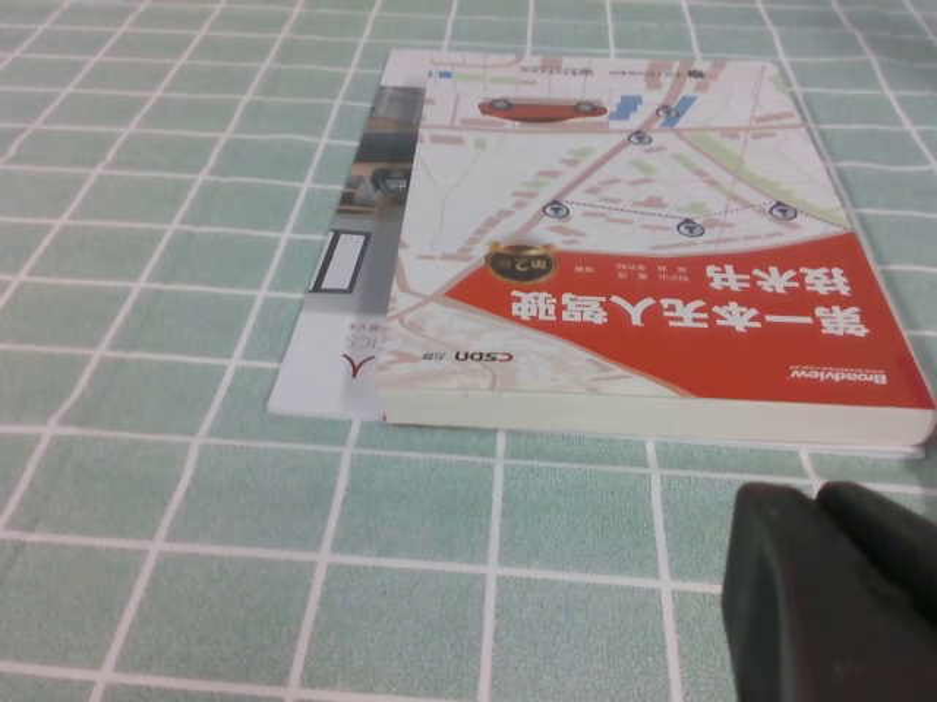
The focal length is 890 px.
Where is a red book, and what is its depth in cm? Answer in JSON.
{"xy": [644, 278], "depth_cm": 33.5}
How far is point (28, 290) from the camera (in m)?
0.38
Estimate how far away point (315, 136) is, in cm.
46.7
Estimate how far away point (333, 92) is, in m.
0.50
